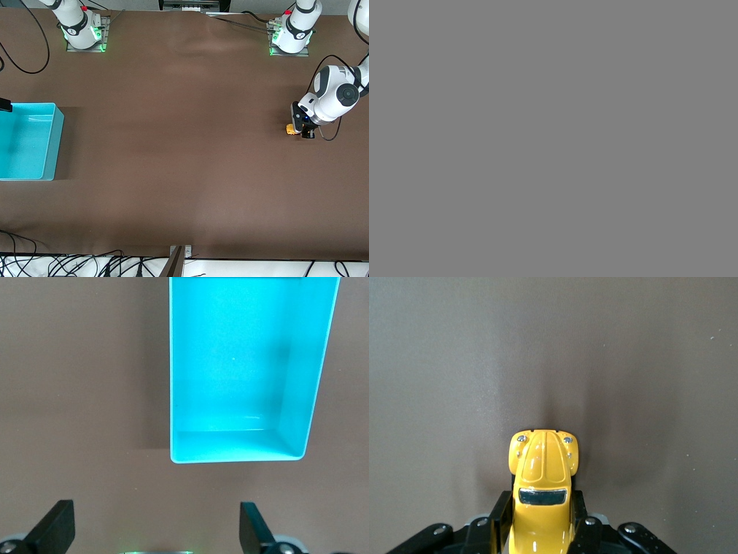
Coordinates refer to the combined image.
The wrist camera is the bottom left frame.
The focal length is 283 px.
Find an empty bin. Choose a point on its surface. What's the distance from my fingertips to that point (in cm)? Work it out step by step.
Where the fingertips would meet: at (159, 508), depth ≈ 16.4 cm
Empty bin: at (294, 360), depth ≈ 51.7 cm
Forward = object depth − fingertip depth = 51.7 − 16.4 = 35.3 cm
Right of the fingertips ≈ 22.5 cm
Down from the fingertips ≈ -14.2 cm
Distance = √(forward² + right² + down²) = √(35.3² + 22.5² + (-14.2)²) = 44.2 cm
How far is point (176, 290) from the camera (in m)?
0.485
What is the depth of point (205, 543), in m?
0.701
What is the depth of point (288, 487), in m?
0.651
